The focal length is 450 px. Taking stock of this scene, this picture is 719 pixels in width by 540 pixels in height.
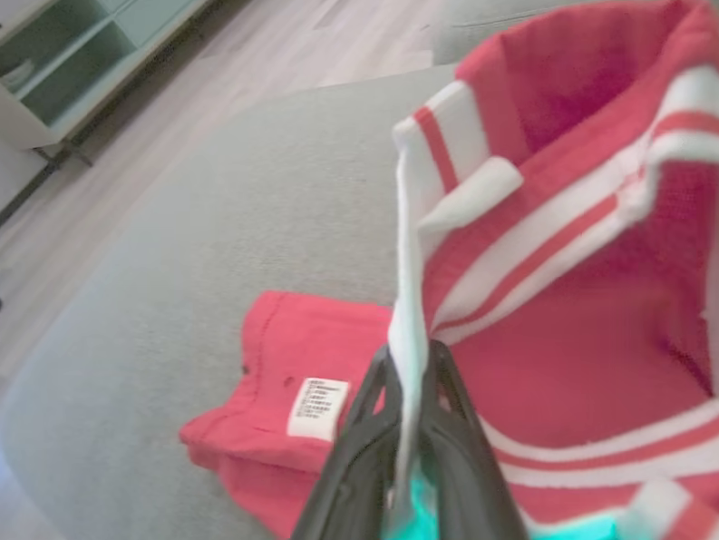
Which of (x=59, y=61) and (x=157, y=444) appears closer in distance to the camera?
(x=157, y=444)

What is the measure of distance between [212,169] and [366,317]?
1.115ft

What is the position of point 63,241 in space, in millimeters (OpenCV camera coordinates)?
(-1026, -93, 1668)

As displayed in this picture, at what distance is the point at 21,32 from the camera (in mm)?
1897

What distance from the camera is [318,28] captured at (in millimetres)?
1844

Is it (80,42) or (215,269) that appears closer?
(215,269)

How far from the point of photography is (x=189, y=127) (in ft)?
5.940

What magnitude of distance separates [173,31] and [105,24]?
286 millimetres

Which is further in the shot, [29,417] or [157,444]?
[29,417]

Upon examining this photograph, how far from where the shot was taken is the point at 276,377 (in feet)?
0.798

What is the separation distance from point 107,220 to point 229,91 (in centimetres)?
67.2

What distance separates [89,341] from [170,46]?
2.620 metres

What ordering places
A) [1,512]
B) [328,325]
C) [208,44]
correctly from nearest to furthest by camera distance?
[328,325], [1,512], [208,44]

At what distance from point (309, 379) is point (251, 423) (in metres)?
0.036

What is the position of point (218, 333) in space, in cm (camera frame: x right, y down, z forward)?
(-9.9, 4.6, 32.6)

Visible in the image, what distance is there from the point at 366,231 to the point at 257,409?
5.43 inches

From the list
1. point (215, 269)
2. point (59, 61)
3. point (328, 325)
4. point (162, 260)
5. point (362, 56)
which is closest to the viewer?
point (328, 325)

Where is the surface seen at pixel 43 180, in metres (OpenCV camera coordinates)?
(-1.407, -0.394, 2.172)

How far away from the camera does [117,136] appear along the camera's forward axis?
213.0 centimetres

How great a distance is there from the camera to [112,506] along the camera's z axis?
298 mm

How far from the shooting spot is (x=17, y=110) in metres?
1.869

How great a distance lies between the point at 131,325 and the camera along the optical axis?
0.395 meters

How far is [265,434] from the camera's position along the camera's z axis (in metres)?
0.217
